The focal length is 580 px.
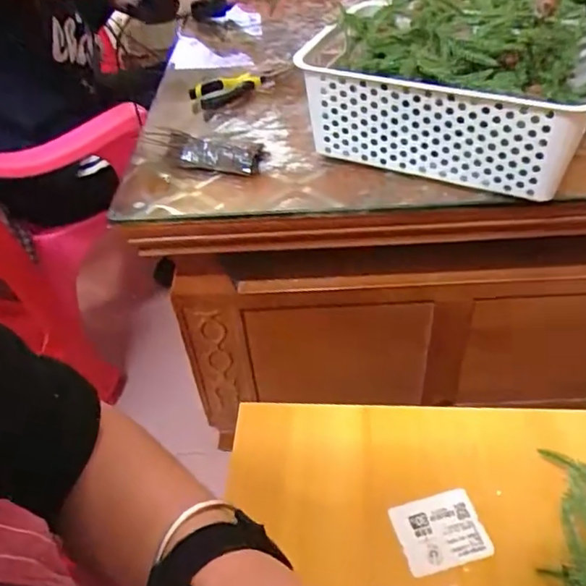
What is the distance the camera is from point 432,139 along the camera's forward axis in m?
0.602

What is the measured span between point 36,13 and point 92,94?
0.505 feet

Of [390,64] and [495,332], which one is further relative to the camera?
[495,332]

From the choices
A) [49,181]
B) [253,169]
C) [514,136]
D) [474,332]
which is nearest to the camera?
[514,136]

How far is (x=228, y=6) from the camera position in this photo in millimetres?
1051

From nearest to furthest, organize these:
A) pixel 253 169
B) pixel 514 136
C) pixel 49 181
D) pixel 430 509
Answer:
pixel 430 509 < pixel 514 136 < pixel 253 169 < pixel 49 181

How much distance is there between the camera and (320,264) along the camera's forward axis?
0.816 metres

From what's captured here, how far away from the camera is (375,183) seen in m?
0.676

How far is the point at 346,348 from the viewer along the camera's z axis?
80.5cm

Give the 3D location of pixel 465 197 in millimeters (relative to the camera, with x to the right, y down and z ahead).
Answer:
(187, -104, 622)

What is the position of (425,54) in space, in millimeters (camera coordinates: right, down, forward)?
(137, -246, 594)

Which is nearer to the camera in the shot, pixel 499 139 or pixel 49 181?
pixel 499 139

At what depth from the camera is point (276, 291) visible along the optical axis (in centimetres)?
75.4

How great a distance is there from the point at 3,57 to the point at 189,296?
1.636ft

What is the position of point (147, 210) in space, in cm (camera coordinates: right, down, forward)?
(-16.5, -9.3, 64.9)

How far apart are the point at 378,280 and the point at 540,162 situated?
24.9 cm

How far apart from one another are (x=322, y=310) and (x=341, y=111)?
0.853ft

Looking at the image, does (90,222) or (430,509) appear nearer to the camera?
(430,509)

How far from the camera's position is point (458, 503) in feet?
1.343

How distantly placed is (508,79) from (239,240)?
33.0 centimetres

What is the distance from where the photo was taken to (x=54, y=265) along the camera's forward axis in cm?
108.4

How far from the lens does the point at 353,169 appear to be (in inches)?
26.82

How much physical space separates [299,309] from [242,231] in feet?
0.533
